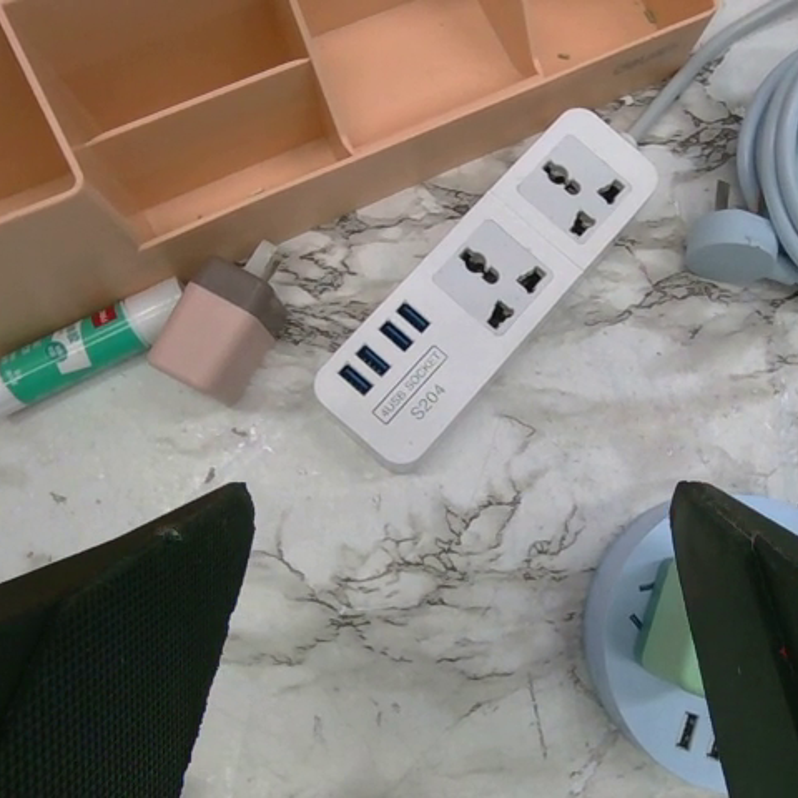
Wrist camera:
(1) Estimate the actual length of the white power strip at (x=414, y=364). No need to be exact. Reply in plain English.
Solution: The physical length of the white power strip at (x=414, y=364) comes to roughly 16 cm.
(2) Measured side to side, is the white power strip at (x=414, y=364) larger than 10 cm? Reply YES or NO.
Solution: NO
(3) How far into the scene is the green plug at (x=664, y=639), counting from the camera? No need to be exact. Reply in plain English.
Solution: The distance from the camera to the green plug at (x=664, y=639) is 23 cm.
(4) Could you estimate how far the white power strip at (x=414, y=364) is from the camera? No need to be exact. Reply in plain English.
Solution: The white power strip at (x=414, y=364) lies at roughly 26 cm from the camera.
